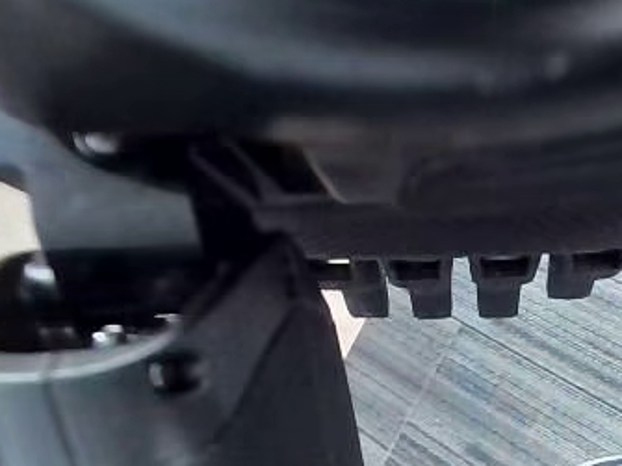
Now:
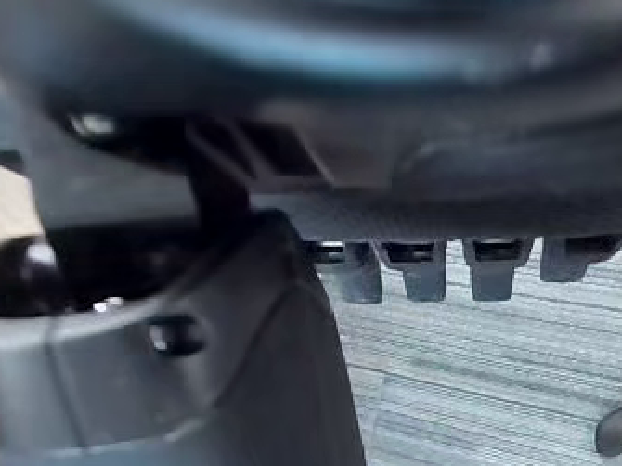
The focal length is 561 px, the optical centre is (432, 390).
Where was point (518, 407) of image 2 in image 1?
[584, 395]
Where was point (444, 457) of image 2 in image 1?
[494, 422]
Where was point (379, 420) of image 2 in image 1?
[442, 367]
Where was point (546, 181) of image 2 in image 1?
on the gripper
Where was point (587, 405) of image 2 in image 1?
out of view
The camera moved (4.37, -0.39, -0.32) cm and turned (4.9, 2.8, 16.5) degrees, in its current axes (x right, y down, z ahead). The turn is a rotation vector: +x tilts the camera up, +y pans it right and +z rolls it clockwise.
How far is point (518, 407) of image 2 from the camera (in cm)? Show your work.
Same point in image 1: (584, 395)
Lens distortion: small
With the camera's turn undone = (584, 395) rotated by (-4.9, -2.8, -16.5) degrees = (557, 403)
Disparity in x = 557 - 518 = 39 px
Pixels from centre = 557 - 432 = 125 px
Depth = (focal length * move right - pixels from centre * move ahead) / disparity = (561 * 4.37 - 125 * (-0.32)) / 39 = (2451.57 - (-40)) / 39 = 2491.57 / 39 = 63.9 cm
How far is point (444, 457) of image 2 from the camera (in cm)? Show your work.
Same point in image 1: (494, 422)
Lens distortion: small
With the camera's turn undone = (494, 422) rotated by (-4.9, -2.8, -16.5) degrees = (480, 454)
Disparity in x = 480 - 444 = 36 px
Pixels from centre = 480 - 432 = 48 px
Depth = (focal length * move right - pixels from centre * move ahead) / disparity = (561 * 4.37 - 48 * (-0.32)) / 36 = (2451.57 - (-15.36)) / 36 = 2466.93 / 36 = 68.5 cm
